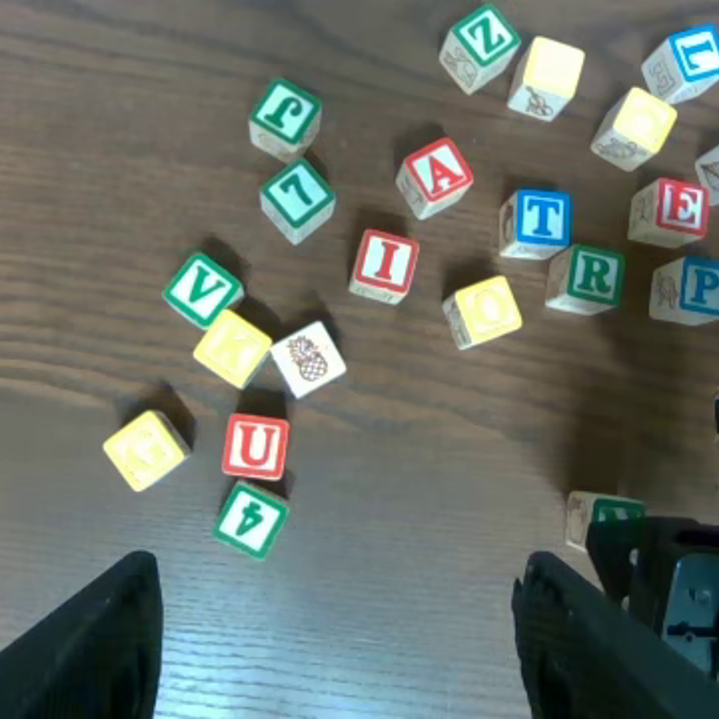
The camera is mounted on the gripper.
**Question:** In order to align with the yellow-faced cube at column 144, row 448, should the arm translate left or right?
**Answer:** Left

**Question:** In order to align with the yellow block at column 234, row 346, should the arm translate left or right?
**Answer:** Left

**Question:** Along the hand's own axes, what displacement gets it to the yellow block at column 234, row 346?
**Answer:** Left: 2.0 inches / down: 2.7 inches / forward: 9.1 inches

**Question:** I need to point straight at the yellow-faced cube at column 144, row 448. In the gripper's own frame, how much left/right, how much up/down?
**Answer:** Left: 3.7 inches / down: 4.3 inches

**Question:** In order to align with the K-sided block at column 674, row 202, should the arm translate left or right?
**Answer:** Right

